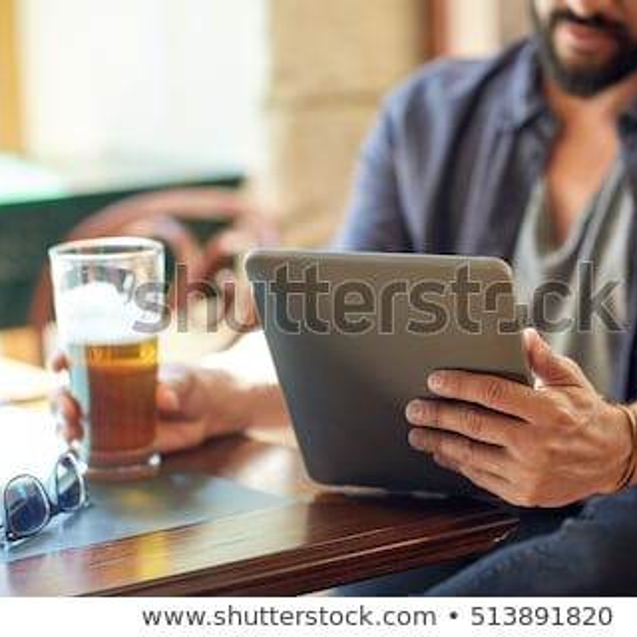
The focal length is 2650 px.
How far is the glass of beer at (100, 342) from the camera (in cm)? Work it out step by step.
Edges: (106, 238), (106, 476)
Actual span ≈ 16.7 cm
Span in the image = 476 - 238 = 238 px
Distance from the camera = focal length × actual span / span in the image = 2650 × 16.7 / 238 = 185.9 cm
